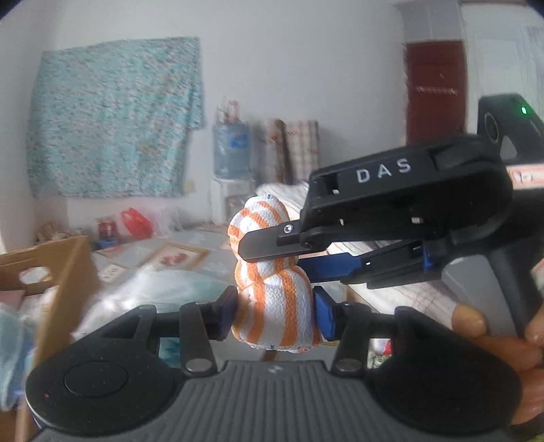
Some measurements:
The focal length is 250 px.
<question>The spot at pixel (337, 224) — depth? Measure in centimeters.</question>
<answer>11.3 centimeters</answer>
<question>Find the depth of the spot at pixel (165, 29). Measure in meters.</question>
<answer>1.259 meters</answer>
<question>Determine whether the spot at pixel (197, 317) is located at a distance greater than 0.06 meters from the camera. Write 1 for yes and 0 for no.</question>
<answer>1</answer>
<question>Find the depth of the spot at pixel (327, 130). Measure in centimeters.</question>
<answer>207.7 centimeters</answer>
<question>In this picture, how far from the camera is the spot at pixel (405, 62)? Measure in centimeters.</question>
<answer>216.0 centimeters</answer>
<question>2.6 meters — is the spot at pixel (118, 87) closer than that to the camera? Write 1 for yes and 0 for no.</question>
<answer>1</answer>
